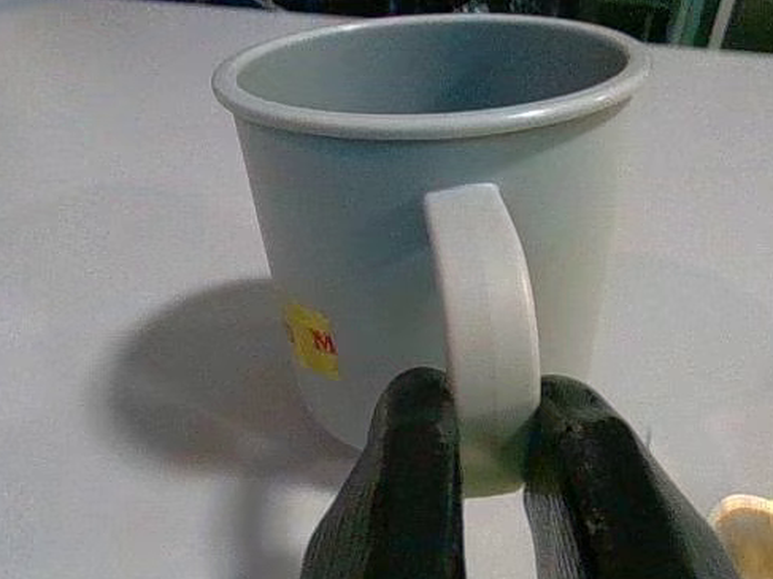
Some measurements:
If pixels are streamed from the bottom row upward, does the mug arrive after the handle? yes
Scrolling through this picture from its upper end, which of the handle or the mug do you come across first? the mug
